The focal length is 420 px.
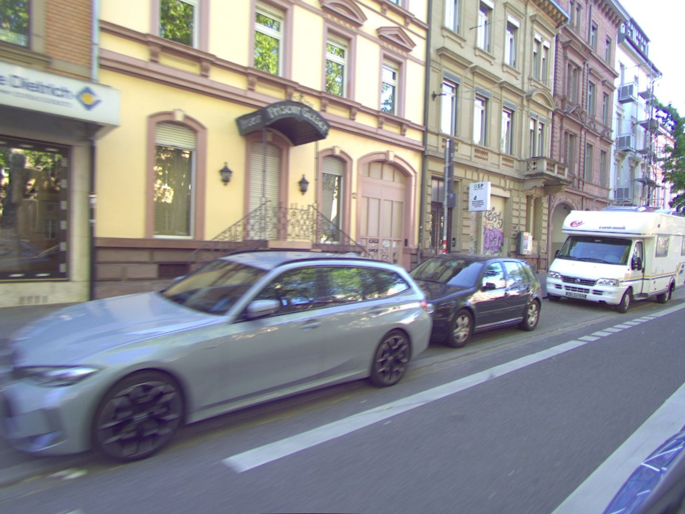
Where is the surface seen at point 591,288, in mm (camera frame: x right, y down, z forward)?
(6682, 826, 11963)

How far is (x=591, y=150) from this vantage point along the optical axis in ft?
90.6

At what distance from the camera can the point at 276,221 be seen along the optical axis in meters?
11.7

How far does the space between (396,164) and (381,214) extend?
187cm

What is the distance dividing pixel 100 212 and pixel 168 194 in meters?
1.86

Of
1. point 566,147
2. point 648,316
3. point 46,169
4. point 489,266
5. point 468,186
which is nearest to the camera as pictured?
point 489,266

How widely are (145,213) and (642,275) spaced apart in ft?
43.0

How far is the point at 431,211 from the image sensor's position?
16.0 m

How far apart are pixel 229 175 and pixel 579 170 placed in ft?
72.6

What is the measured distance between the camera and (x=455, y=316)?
264 inches

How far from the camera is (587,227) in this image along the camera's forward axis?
12.9 m

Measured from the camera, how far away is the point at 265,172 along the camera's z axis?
9891 millimetres

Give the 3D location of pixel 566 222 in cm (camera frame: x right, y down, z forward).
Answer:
(677, -103, 1341)

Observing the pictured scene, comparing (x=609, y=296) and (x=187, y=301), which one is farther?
(x=609, y=296)

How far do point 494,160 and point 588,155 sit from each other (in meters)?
11.1

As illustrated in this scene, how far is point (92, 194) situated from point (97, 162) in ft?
2.41

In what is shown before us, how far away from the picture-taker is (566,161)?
21504 millimetres

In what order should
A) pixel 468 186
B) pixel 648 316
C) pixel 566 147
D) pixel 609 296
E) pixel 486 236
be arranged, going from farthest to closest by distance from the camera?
1. pixel 566 147
2. pixel 486 236
3. pixel 468 186
4. pixel 609 296
5. pixel 648 316

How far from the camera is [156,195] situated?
9.87 metres

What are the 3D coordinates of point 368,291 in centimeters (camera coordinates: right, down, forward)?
(29, 38, 490)

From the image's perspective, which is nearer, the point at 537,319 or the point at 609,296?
the point at 537,319

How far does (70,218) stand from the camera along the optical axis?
8.09 meters

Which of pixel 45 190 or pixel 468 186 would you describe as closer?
pixel 45 190
